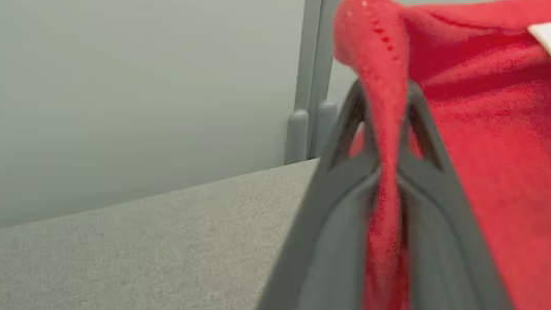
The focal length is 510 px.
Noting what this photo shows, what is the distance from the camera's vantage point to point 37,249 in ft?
1.491

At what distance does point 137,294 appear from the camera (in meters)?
0.430

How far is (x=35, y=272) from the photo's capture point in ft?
1.446

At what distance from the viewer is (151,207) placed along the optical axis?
0.483m

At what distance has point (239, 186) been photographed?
0.504 m
